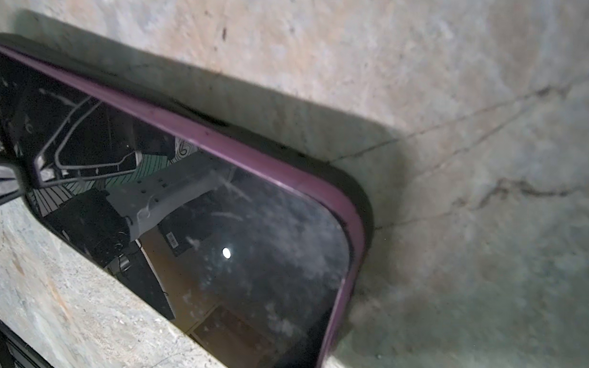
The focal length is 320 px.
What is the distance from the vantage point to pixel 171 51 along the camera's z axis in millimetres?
92

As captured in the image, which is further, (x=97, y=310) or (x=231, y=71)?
(x=97, y=310)

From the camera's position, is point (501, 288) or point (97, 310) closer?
point (501, 288)

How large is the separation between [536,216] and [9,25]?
17.7 centimetres

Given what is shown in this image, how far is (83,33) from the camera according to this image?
4.23 inches

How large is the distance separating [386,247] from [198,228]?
1.97 inches

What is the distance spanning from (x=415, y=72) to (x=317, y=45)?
0.85 inches

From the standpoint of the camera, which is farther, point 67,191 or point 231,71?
point 67,191

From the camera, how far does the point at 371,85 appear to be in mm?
70

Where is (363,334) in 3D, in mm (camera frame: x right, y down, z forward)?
(20, 41, 91)

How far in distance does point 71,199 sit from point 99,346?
0.116 m

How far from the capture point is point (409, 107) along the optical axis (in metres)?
0.067

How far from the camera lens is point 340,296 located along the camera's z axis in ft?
0.236

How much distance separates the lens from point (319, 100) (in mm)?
76

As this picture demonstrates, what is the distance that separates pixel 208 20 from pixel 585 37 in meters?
0.076

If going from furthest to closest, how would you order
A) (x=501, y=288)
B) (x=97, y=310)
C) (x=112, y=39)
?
(x=97, y=310), (x=112, y=39), (x=501, y=288)

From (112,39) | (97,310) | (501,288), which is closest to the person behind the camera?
(501,288)

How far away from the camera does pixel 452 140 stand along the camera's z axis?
6.5 cm

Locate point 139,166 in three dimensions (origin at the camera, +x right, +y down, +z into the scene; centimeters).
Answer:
(-4.4, -0.4, 9.4)

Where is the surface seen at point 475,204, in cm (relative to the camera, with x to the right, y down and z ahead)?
(3.8, 0.4, 6.7)

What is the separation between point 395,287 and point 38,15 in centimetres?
14.2

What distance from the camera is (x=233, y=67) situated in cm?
8.5

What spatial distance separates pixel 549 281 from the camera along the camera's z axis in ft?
0.211
